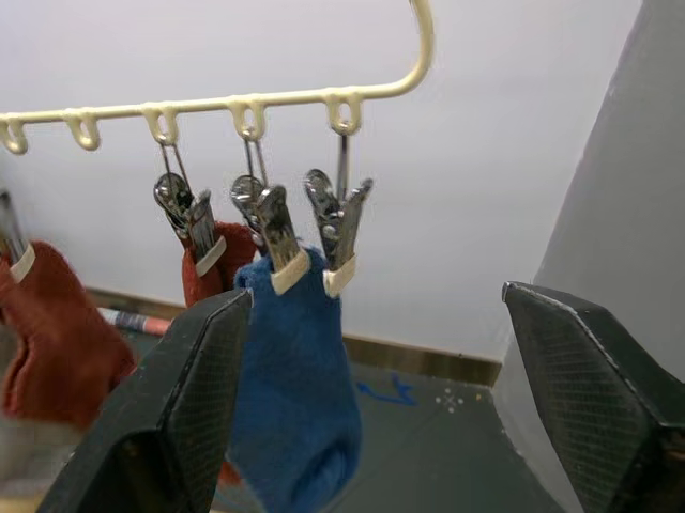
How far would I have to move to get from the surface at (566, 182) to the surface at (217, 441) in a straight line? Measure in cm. ~88.7 centimeters
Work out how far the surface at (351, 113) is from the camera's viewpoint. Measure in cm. ~16.2 centimeters
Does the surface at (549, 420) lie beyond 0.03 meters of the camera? Yes
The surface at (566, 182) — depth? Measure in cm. ~81.4 centimeters
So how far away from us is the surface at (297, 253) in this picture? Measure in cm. ~20.2 centimeters
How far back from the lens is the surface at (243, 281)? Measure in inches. ~8.0 inches
